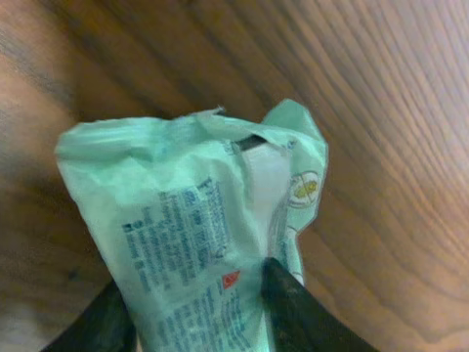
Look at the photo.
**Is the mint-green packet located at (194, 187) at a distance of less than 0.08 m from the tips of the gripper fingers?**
yes

